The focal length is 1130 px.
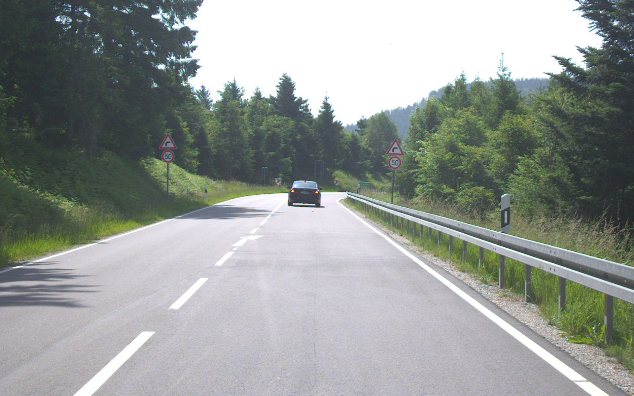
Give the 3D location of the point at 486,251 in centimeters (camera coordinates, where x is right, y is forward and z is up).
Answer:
(303, 1990, -101)

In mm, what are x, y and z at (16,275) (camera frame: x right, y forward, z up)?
(-4747, 18015, -1286)

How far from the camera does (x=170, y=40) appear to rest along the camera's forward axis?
209ft

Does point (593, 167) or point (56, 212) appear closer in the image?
point (56, 212)

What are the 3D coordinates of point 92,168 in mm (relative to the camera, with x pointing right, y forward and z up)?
(-9273, 47304, 1047)

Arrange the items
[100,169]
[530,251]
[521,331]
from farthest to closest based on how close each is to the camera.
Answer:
[100,169], [530,251], [521,331]

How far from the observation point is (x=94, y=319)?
39.4 feet

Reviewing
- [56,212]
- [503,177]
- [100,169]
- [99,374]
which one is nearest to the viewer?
[99,374]

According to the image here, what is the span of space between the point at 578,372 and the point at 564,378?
26 cm

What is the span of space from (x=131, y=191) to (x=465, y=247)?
28.5 m

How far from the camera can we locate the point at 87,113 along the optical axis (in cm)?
4955

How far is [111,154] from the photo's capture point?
5293 cm

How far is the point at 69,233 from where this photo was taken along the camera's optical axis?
1091 inches

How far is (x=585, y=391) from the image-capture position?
8165mm

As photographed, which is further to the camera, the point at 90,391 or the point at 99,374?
the point at 99,374

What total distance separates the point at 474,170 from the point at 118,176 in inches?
754

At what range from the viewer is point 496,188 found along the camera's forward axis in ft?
179

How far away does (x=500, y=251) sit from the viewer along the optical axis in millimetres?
16910

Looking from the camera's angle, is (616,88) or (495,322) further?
(616,88)

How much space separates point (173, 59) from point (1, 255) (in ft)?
148

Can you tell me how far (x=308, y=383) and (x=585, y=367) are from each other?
2435 millimetres

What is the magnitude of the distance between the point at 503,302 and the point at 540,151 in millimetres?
41677

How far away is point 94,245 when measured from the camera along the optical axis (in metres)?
25.8
